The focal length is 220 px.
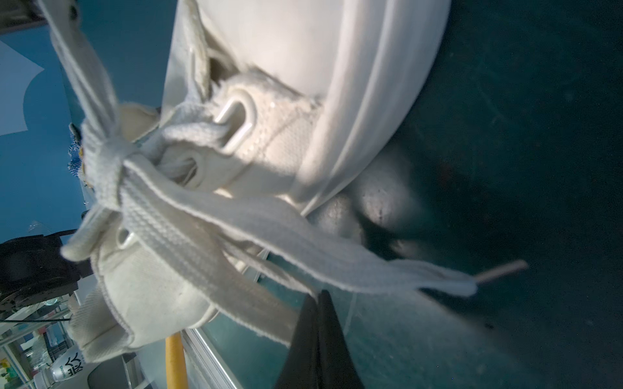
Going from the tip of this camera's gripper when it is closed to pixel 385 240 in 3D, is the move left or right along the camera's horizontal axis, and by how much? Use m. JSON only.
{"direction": "right", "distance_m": 0.034}

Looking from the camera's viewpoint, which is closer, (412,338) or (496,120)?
(496,120)

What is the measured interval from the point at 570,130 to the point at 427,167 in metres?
0.037

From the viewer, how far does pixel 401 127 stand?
8.5cm

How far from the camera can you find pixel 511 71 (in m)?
0.065

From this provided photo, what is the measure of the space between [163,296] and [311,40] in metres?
0.116

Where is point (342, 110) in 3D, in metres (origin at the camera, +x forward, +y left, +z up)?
(0.063, -0.008, 0.018)

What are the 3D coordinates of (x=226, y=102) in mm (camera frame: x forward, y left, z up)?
(75, 30, 24)

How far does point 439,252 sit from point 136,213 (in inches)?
4.34

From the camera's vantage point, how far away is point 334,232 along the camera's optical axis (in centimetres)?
11.6

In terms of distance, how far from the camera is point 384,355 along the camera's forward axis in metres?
0.116

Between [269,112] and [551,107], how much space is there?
0.083 m

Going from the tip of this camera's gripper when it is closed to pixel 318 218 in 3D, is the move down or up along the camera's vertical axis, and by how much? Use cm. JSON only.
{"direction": "up", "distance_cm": 3.0}

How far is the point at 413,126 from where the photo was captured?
8.3 cm

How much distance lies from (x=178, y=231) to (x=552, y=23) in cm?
12.2

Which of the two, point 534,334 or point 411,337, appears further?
point 411,337

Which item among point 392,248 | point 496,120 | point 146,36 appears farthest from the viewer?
point 146,36

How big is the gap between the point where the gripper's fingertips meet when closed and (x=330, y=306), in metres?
0.022

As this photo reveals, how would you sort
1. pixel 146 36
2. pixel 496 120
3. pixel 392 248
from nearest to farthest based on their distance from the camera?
pixel 496 120 → pixel 392 248 → pixel 146 36

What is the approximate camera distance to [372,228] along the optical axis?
10.3 cm

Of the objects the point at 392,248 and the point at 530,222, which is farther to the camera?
the point at 392,248

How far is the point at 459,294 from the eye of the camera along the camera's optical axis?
81 millimetres

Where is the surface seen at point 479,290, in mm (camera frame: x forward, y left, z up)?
(83, -63, -40)

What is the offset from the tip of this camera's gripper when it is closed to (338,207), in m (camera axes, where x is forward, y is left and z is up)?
(0.017, -0.014, 0.037)

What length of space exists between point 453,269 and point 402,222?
25 millimetres

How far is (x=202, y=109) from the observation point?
7.8cm

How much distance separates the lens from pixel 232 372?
0.244 meters
